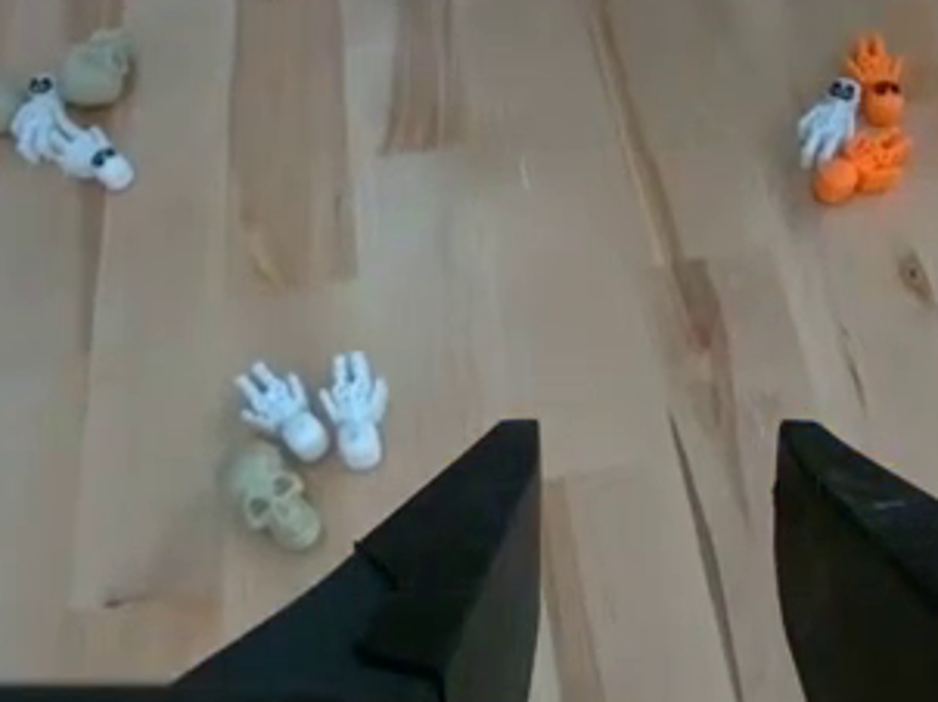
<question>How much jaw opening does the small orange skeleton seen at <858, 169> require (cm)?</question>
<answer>3.4</answer>
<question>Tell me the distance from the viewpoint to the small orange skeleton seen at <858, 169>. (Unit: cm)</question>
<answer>32.2</answer>
